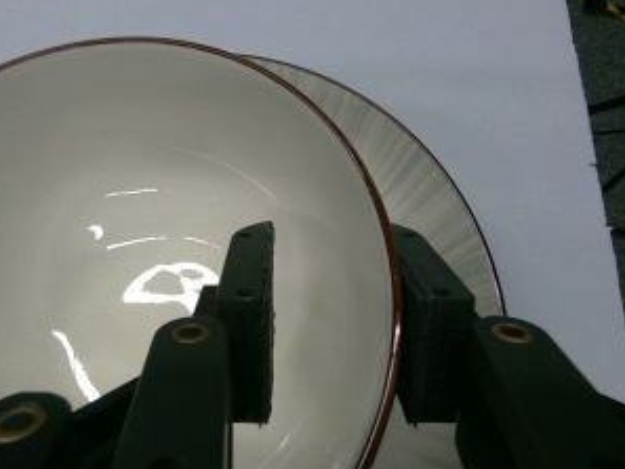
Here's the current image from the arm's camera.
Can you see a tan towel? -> No
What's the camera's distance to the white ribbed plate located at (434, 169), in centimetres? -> 13.6 cm
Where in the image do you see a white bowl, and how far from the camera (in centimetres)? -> (49, 240), 13.3 cm
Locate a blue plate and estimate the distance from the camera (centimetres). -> Blue plate not found
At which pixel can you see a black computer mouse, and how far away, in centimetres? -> Not in the image
